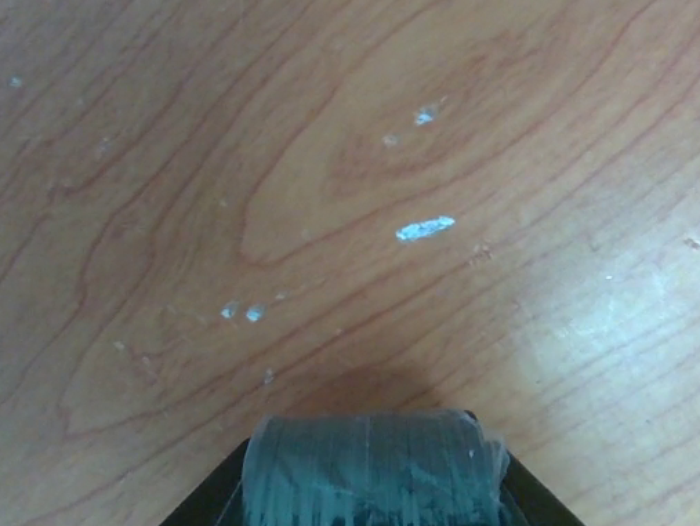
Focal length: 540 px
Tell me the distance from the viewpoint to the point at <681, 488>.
96mm.
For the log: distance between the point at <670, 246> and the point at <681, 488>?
45mm.
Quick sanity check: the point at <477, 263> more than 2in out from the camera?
Yes.
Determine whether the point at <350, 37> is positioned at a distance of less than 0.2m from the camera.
Yes.
